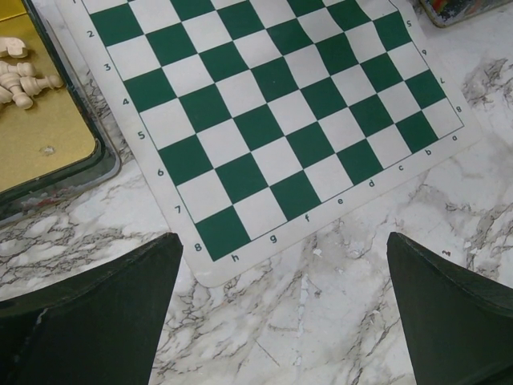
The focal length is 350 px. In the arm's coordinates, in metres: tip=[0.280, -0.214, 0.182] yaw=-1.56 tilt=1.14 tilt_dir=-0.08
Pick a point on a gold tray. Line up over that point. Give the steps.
Gold tray: pixel (17, 146)
Spot straight below the gripper: (257, 265)
Gap right in the picture: about -0.202 m
Gap up in the picture: about 0.096 m
Picture right, in the arm's axes = (cos(yaw), sin(yaw)) = (cos(-1.56), sin(-1.56)) = (0.011, -1.000)
Picture up, in the arm's axes = (-sin(yaw), cos(yaw)) = (1.000, 0.011)
Move = gap right * picture right + gap up * picture up = -0.202 * (0.011, -1.000) + 0.096 * (1.000, 0.011) = (0.094, 0.203) m
Goal = tip + move = (0.280, -0.214) + (0.094, 0.203) = (0.374, -0.011) m
Length of the move = sqrt(0.094^2 + 0.203^2) = 0.224 m
Lined up before moving (within 0.02 m)? 0.224 >= 0.02, so no
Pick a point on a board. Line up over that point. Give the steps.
Board: pixel (288, 104)
Spot straight below the gripper: (257, 265)
Gap right in the picture: about 0.027 m
Gap up in the picture: about 0.156 m
Picture right, in the arm's axes = (cos(yaw), sin(yaw)) = (cos(-1.56), sin(-1.56)) = (0.011, -1.000)
Picture up, in the arm's axes = (-sin(yaw), cos(yaw)) = (1.000, 0.011)
Move = gap right * picture right + gap up * picture up = 0.027 * (0.011, -1.000) + 0.156 * (1.000, 0.011) = (0.156, -0.025) m
Goal = tip + move = (0.280, -0.214) + (0.156, -0.025) = (0.436, -0.239) m
Length of the move = sqrt(0.156^2 + (-0.025)^2) = 0.158 m
Lined up before moving (within 0.02 m)? 0.158 >= 0.02, so no
